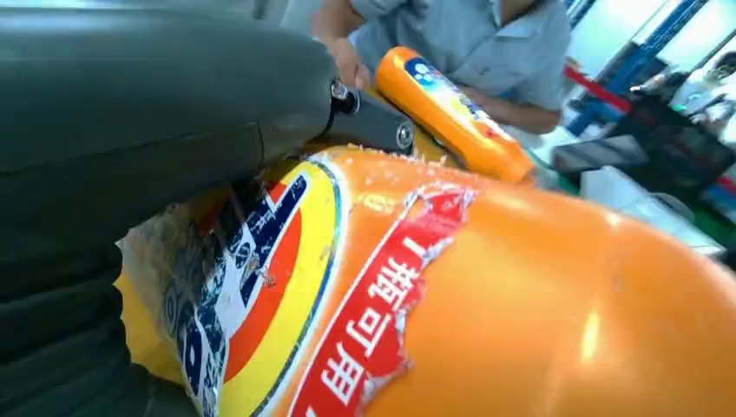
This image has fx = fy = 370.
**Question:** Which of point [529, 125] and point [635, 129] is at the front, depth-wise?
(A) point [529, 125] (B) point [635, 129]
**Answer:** A

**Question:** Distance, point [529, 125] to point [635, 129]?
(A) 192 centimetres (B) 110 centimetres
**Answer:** B

